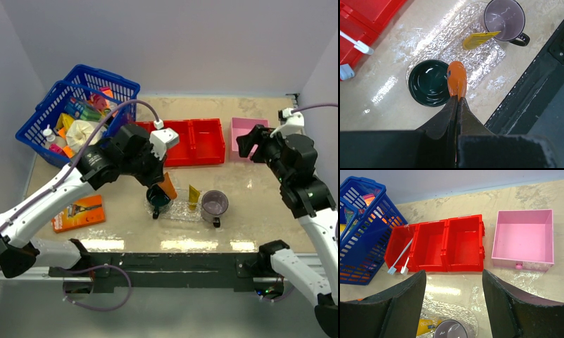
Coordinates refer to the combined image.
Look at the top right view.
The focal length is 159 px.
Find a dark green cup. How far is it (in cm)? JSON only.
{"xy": [429, 82], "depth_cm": 36.2}
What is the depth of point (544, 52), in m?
0.434
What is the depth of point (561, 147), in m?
0.450
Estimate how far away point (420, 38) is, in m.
0.370
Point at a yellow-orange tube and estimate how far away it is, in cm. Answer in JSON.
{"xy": [480, 39], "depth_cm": 26.7}
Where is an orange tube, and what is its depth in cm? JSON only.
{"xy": [456, 79], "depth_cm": 16.5}
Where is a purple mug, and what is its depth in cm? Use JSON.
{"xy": [504, 18], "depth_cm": 37.7}
